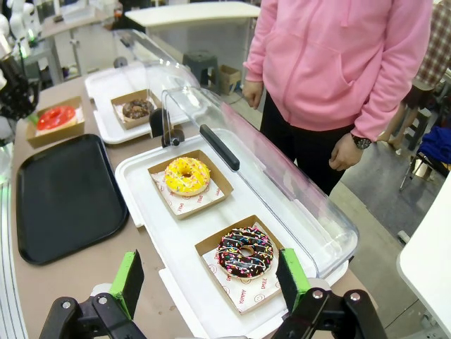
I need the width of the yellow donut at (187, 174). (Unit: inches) 3.6 inches
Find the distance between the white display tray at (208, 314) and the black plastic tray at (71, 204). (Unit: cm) 37.0 centimetres
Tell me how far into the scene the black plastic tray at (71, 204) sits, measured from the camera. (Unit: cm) 48.7 centimetres
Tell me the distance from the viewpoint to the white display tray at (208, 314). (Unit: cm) 36.2 centimetres
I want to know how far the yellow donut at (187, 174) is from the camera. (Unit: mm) 534 millimetres
